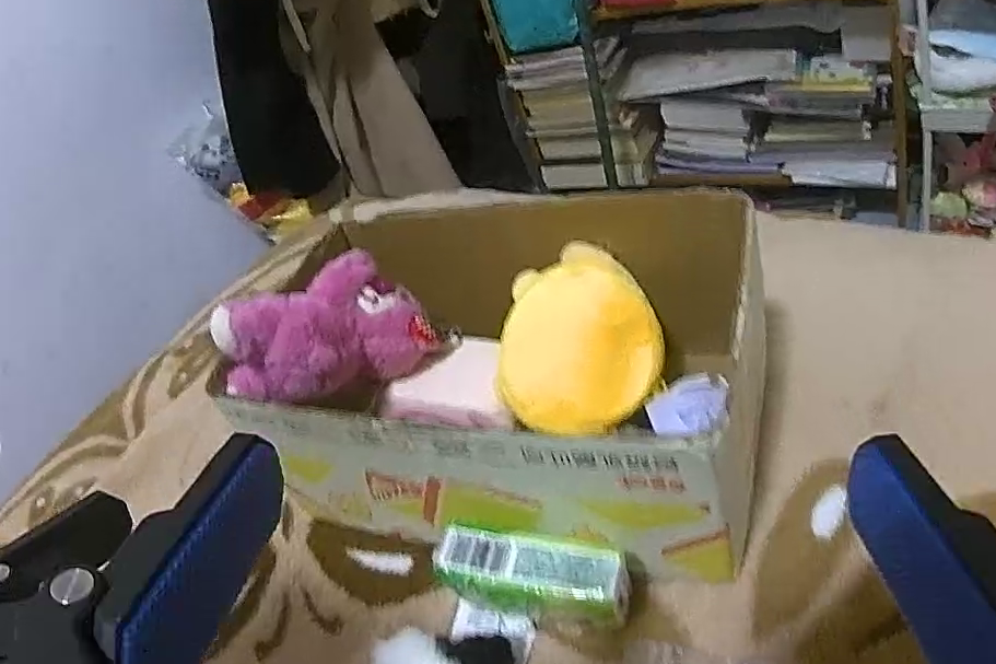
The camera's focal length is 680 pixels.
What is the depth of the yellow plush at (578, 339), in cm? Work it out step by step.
Real size ≈ 7.8 cm
Endpoints: (502, 331), (662, 349)
Size in pixels = √((662 − 502)² + (349 − 331)²) = 161 px
Depth = focal length × real size / size in pixels = 680 × 7.8 / 161 = 32.9 cm
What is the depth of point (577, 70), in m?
1.10
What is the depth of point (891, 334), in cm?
35.6
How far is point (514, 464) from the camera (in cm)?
24.1
